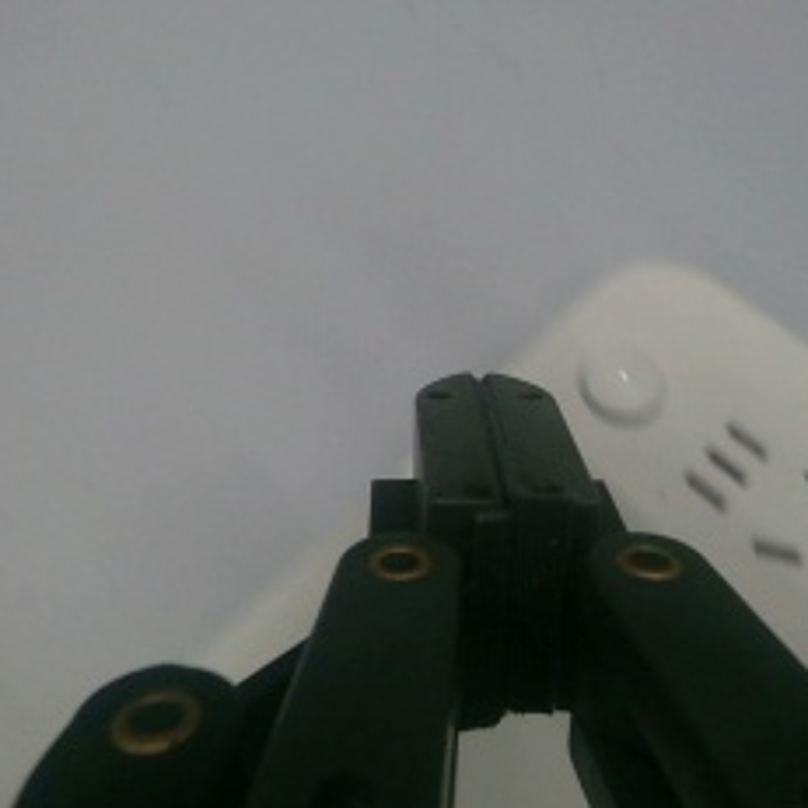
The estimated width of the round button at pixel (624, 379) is 0.015 m.
